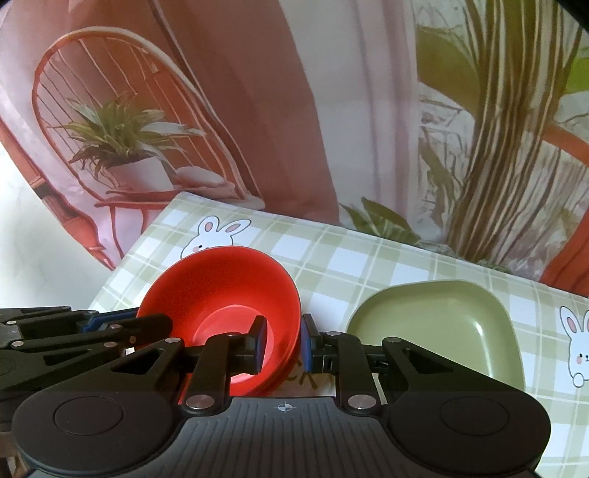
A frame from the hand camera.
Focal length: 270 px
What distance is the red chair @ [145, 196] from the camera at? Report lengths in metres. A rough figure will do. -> 0.49
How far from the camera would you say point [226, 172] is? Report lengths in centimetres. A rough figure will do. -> 37
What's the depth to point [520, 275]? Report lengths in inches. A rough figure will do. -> 10
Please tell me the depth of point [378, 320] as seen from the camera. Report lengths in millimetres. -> 223
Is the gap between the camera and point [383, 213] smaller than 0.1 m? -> no
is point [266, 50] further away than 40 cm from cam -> no
